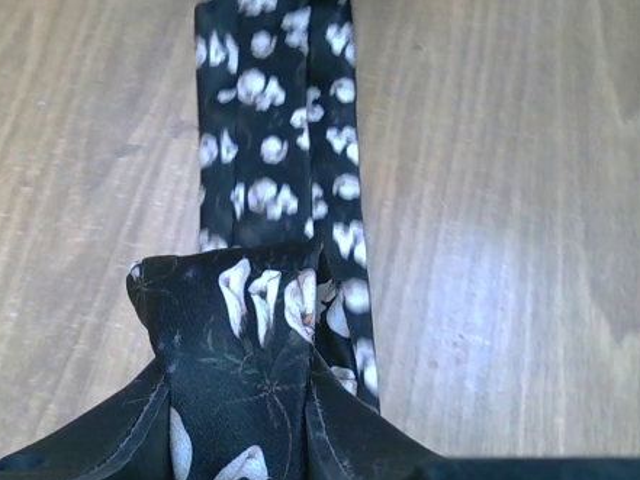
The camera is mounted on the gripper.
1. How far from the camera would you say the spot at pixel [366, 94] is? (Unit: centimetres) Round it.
~28 centimetres
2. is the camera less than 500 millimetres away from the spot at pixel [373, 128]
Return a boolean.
true
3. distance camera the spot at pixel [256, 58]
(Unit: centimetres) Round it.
~27 centimetres
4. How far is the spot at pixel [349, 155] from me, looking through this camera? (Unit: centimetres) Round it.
~26 centimetres
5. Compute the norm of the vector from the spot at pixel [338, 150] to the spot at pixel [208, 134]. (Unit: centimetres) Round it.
~6 centimetres
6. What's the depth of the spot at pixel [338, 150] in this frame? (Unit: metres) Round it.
~0.26 metres
